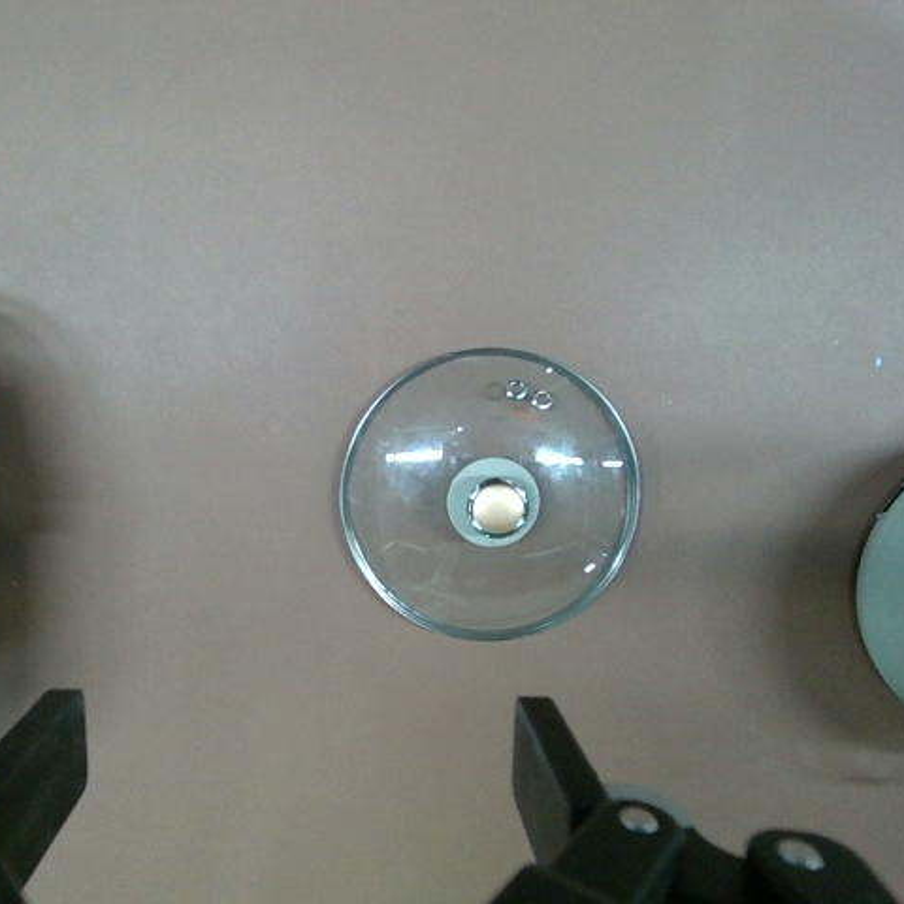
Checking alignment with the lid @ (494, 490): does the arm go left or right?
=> Looks like right.
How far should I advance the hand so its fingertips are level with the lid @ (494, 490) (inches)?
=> It's 14.8 in.
